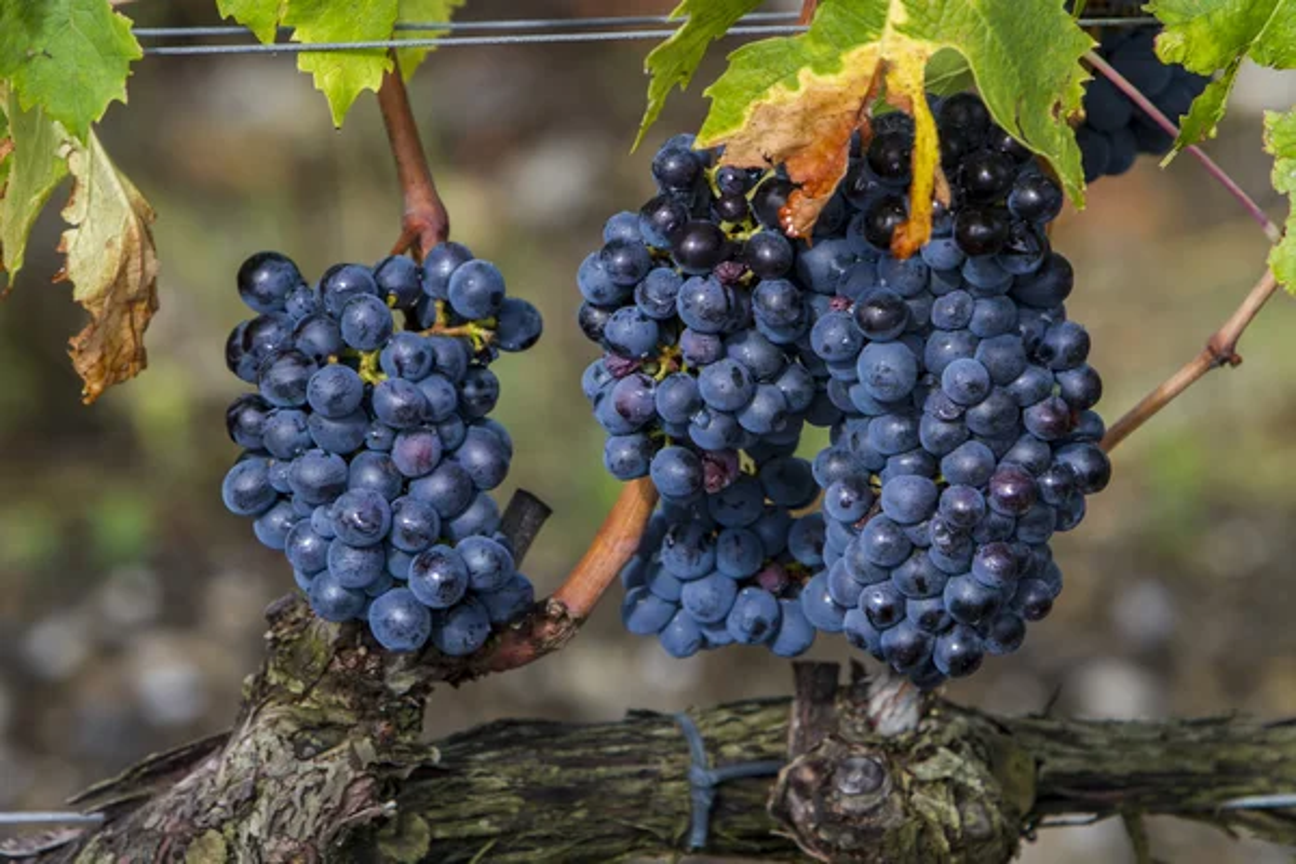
Operator: How much distance lies between the wire clip on vine near [711, 778] and the grape leaf near [109, 268], point to point?
[a] 422 mm
[b] 107 mm
[c] 213 mm
Robot: c
Operator: From the camera, how far is the wire clip on vine near [711, 778]?
[a] 151 mm
[b] 1322 mm
[c] 641 mm
[d] 311 mm
Robot: c
Operator: From where this photo was taken, how far away is the grape leaf near [109, 268]?
[a] 1179 mm
[b] 583 mm
Robot: b
Operator: Under 1000 mm from the camera, the surface at [394, 355]?
[a] Yes
[b] No
Robot: a
Operator: What's the depth to the surface at [3, 39]?
[a] 806 mm
[b] 553 mm
Robot: b
Operator: Looking at this photo, what's the depth of the surface at [1003, 37]?
[a] 253 mm
[b] 519 mm
[c] 60 mm
[d] 123 mm
Robot: b
